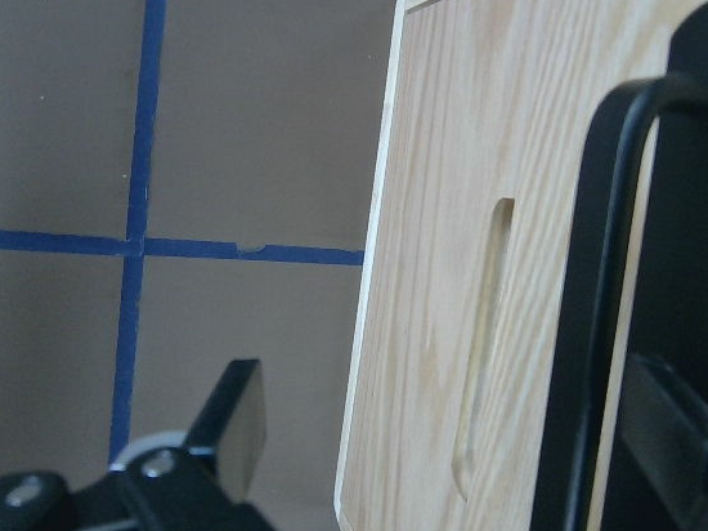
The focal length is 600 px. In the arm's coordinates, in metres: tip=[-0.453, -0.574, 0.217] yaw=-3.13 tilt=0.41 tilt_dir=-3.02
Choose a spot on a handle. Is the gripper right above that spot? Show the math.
Handle: at (595, 308)
Going straight down, the gripper lands at: (281, 242)
Offset right in the picture ≈ 0.023 m
Offset up in the picture ≈ 0.023 m, after correcting for the viewing angle (in raw pixels, the point is below the landing spot)
Picture right, in the arm's axes = (cos(yaw), sin(yaw)) = (cos(-3.13), sin(-3.13)) = (-1.000, -0.012)
Picture up, in the arm's axes = (-sin(yaw), cos(yaw)) = (0.012, -1.000)
Move = offset right × picture right + offset up × picture up = 0.023 × (-1.000, -0.012) + 0.023 × (0.012, -1.000) = (-0.023, -0.023) m
Goal = tip + move = (-0.453, -0.574) + (-0.023, -0.023) = (-0.476, -0.597) m
Length of the move = √((-0.023)² + (-0.023)²) = 0.033 m
Lined up (within 0.02 m)? 0.033 ≥ 0.02, so no
